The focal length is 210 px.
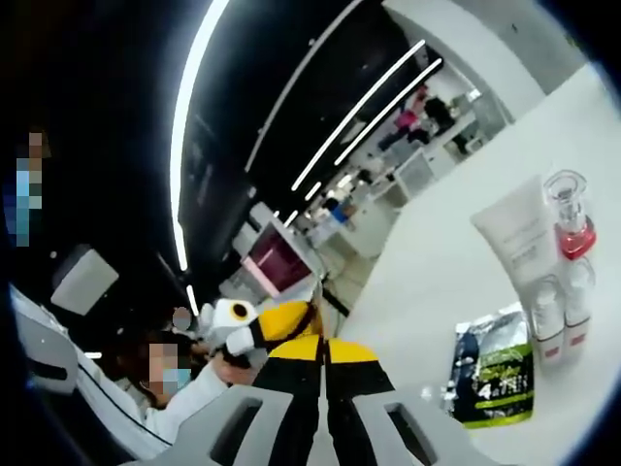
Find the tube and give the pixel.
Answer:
[516, 236]

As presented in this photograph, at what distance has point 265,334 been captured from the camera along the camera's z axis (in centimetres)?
16.1

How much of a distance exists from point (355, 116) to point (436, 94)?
1.746m

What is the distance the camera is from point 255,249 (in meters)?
0.745

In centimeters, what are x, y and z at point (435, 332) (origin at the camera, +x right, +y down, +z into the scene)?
(18.2, 14.7, 27.7)

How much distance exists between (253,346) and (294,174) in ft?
14.784

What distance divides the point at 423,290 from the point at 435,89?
4334 millimetres

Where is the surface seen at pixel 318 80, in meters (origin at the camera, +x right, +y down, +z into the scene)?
(-0.079, -2.722, 2.668)

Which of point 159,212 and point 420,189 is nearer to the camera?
point 420,189

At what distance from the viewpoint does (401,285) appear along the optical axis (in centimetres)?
48.8

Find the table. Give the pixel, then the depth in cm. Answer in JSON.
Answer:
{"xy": [437, 262], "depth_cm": 43.0}

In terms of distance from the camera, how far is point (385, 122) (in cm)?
338.6

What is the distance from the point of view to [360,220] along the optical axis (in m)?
2.702

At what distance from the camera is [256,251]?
74.7 cm

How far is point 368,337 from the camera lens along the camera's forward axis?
41.8cm

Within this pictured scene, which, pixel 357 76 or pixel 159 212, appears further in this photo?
pixel 357 76

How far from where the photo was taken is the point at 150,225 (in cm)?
207.5

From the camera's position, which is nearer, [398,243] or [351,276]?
[398,243]

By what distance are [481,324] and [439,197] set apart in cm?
64.9
